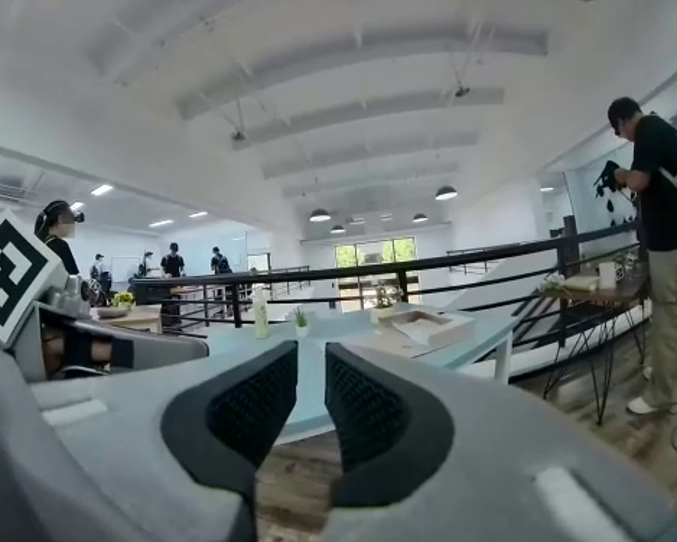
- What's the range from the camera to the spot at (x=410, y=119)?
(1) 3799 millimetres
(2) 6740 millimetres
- (1) 3799 millimetres
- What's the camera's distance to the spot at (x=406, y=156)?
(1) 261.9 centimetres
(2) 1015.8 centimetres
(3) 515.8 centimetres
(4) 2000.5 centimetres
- (3) 515.8 centimetres
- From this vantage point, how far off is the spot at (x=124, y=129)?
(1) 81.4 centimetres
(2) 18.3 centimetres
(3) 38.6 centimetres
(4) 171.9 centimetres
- (4) 171.9 centimetres
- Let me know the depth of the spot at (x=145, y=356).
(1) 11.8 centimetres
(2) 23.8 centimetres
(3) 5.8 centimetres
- (1) 11.8 centimetres
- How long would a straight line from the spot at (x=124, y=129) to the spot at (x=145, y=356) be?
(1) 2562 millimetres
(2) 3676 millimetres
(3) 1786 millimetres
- (2) 3676 millimetres
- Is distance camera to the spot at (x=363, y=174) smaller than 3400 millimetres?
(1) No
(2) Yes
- (1) No
